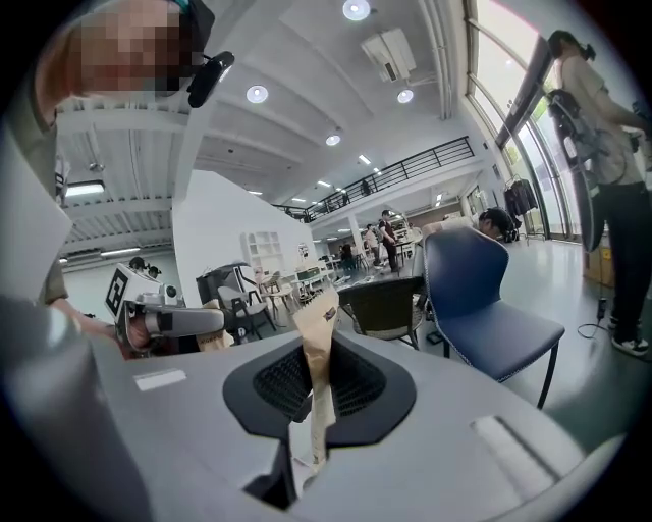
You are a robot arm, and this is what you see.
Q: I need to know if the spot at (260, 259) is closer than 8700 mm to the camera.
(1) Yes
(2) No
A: (1)
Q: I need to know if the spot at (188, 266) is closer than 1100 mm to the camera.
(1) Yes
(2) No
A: (2)
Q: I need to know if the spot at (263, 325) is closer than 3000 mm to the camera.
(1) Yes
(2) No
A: (1)
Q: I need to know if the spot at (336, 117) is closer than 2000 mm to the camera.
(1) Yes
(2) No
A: (2)
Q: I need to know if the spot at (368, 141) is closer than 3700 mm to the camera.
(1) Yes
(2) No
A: (2)
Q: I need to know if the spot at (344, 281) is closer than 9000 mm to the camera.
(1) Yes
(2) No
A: (1)
